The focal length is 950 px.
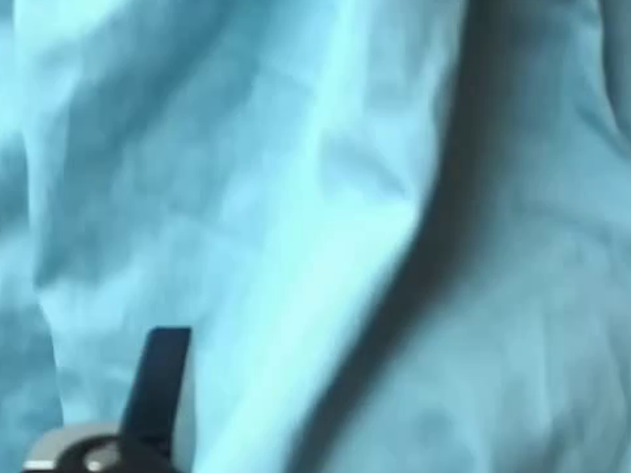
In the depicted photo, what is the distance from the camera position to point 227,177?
24.5 centimetres

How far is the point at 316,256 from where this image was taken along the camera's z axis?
0.774 ft

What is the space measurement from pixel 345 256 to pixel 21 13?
0.323ft

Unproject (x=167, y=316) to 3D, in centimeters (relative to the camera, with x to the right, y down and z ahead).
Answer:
(-3.9, 2.1, 25.0)

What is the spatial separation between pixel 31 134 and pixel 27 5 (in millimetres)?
31

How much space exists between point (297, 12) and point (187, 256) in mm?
69

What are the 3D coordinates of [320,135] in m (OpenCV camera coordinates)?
(0.001, -0.024, 0.231)

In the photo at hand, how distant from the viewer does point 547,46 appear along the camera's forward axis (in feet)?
0.870

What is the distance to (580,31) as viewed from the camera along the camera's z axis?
0.263 meters

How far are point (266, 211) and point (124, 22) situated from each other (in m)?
0.058

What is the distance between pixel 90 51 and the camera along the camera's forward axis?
0.752 feet

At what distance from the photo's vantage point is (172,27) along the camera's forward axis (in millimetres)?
234

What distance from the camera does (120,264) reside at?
0.817 feet

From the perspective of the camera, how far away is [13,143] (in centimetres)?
24.8

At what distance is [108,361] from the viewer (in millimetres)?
250

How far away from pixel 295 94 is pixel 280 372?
0.229 feet

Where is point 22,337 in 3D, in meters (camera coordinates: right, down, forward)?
(-0.082, 0.028, 0.263)
